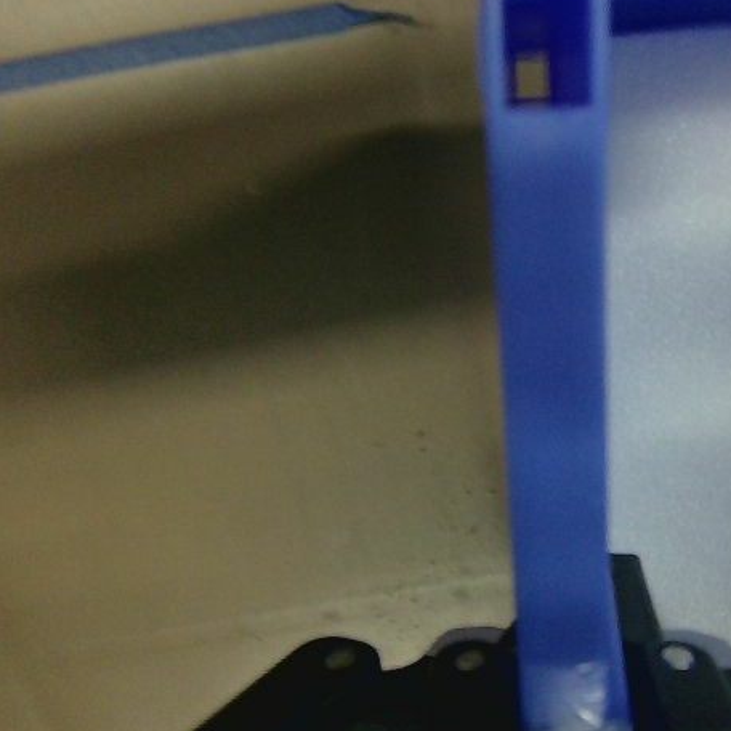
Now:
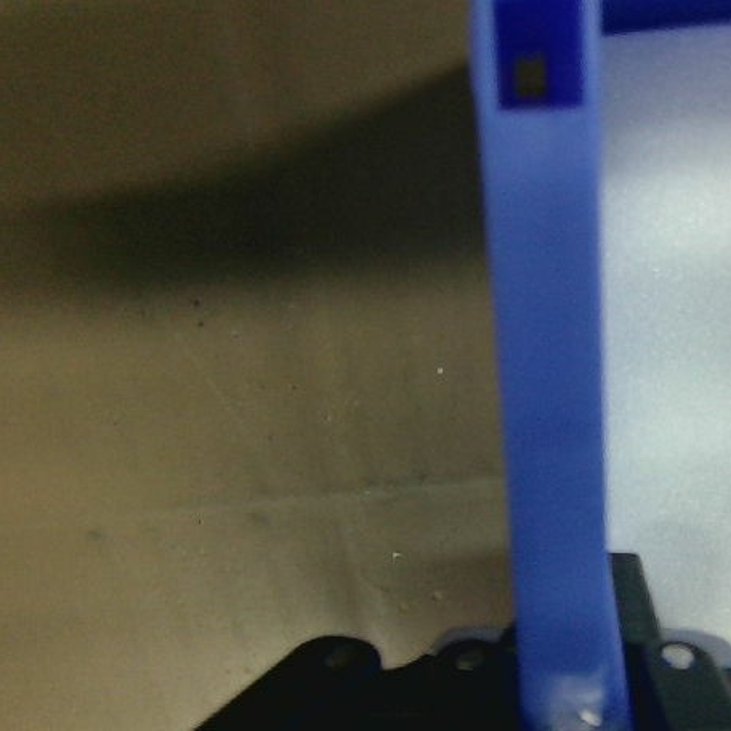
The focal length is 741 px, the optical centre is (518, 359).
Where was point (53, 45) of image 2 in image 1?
[318, 266]
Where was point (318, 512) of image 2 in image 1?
[508, 585]
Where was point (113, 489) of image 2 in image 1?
[351, 581]
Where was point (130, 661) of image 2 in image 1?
hidden
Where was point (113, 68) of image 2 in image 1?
[361, 277]
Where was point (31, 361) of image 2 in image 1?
[293, 491]
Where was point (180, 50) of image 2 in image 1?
[410, 261]
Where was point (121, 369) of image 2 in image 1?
[360, 491]
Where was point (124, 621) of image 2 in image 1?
hidden
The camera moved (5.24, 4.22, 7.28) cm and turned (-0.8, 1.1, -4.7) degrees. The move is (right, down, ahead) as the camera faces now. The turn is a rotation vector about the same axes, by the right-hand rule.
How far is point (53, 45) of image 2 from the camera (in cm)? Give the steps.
In image 1: (318, 266)
Lens distortion: small
With the camera's turn undone = (318, 266) rotated by (0.8, -1.1, 4.7) degrees = (311, 238)
Parallax in x = 311 - 53 = 258 px
Pixels from centre = 311 - 518 = -207 px
Depth = (focal length * move right - pixels from centre * move ahead) / parallax = (741 * 5.24 - (-207) * 7.28) / 258 = (3882.84 - (-1506.96)) / 258 = 5389.8 / 258 = 20.9 cm
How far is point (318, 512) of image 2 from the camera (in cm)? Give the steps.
In image 1: (508, 585)
Lens distortion: small
With the camera's turn undone = (508, 585) rotated by (0.8, -1.1, 4.7) degrees = (476, 572)
Parallax in x = 476 - 318 = 158 px
Pixels from centre = 476 - 518 = -42 px
Depth = (focal length * move right - pixels from centre * move ahead) / parallax = (741 * 5.24 - (-42) * 7.28) / 158 = (3882.84 - (-305.76)) / 158 = 4188.6 / 158 = 26.5 cm
